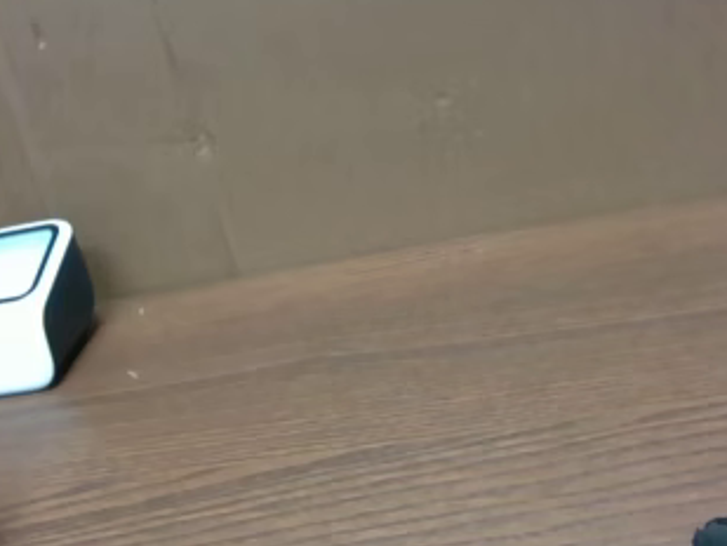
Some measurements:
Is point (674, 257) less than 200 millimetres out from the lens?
nope
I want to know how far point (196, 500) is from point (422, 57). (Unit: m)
Looks like 0.352 metres.
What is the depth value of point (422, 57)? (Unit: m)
That's 0.568 metres.
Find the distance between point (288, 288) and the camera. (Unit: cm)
Roughly 61.1 centimetres from the viewpoint.
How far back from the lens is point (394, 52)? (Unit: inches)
It's about 22.4 inches away.
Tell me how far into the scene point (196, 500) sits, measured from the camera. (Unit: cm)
Its depth is about 40.0 centimetres.
